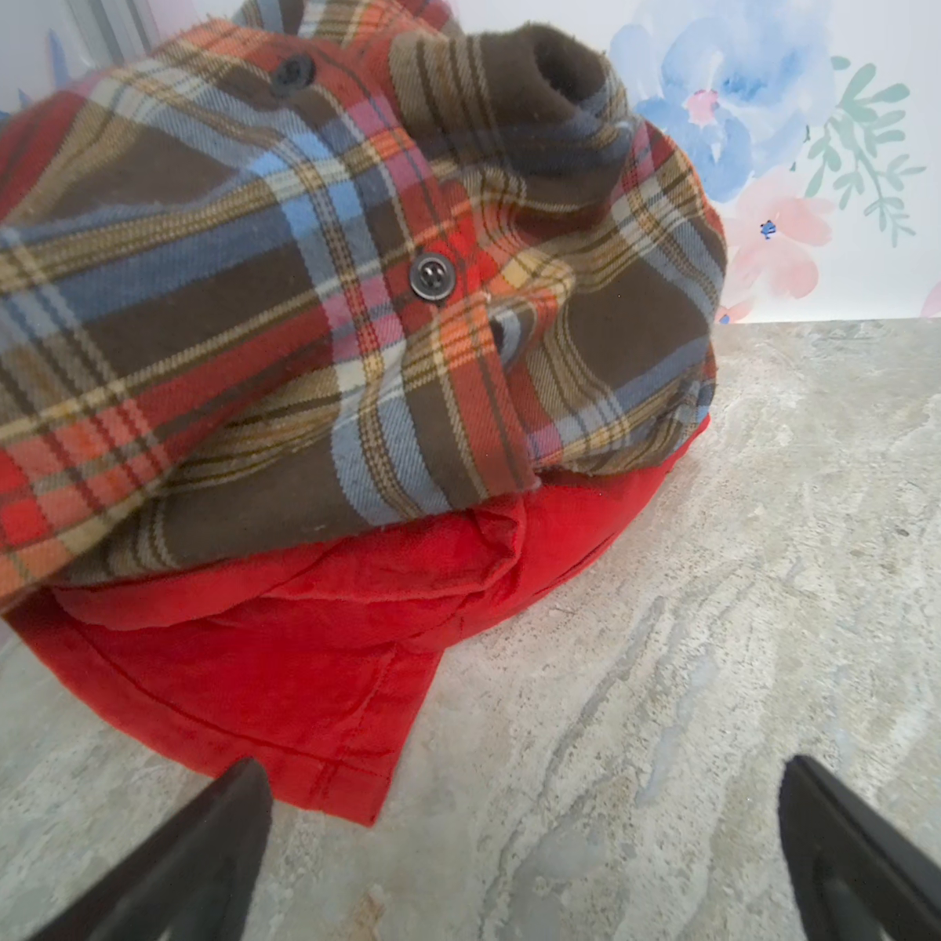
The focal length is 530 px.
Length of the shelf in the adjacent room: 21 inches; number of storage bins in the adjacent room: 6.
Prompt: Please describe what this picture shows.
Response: The picture shows crumpled fabric resting on a stone-patterned surface in front of a white backdrop with a floral print, with two dark gripper fingers at the lower edge.

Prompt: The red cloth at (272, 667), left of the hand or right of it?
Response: left

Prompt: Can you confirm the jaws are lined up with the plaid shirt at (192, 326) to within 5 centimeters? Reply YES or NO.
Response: NO

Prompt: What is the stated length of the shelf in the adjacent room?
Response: 21 inches

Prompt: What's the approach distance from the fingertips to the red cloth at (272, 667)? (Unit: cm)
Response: about 9.2 centimeters

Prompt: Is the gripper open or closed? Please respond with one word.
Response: Open

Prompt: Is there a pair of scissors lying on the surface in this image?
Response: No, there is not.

